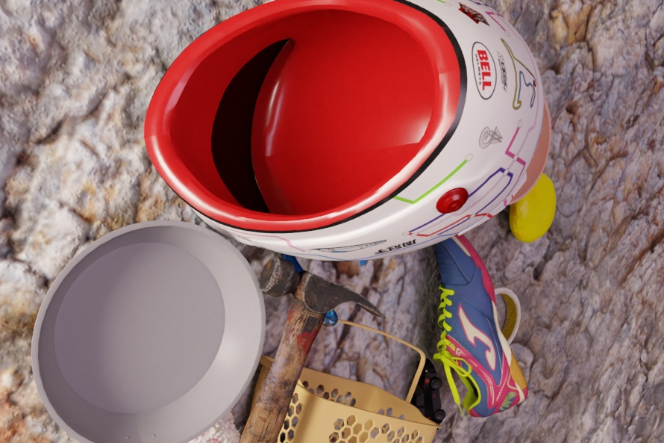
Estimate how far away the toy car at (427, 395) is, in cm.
86.0
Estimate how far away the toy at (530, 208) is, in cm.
89.6
